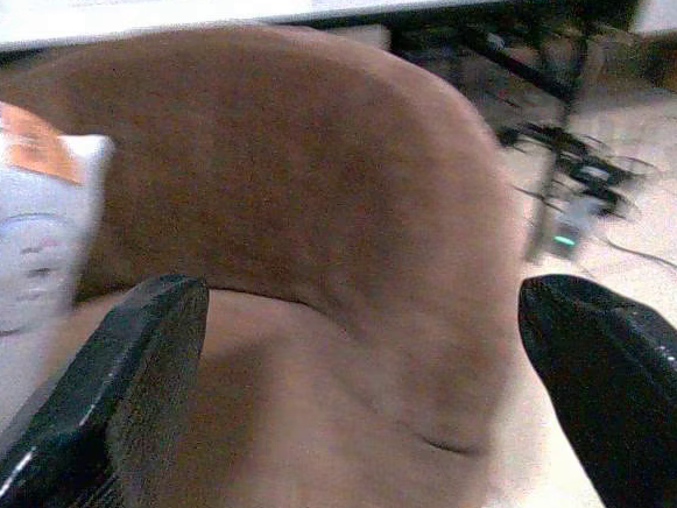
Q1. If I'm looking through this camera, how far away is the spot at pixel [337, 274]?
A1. 61.9 centimetres

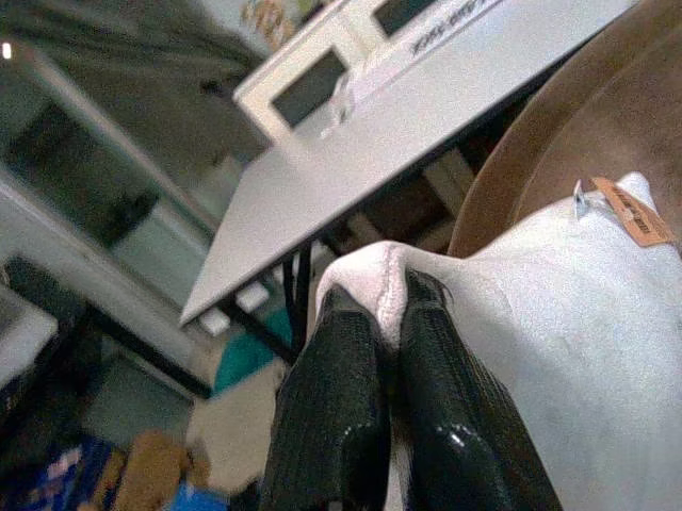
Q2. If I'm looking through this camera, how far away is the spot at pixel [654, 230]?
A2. 19.9 centimetres

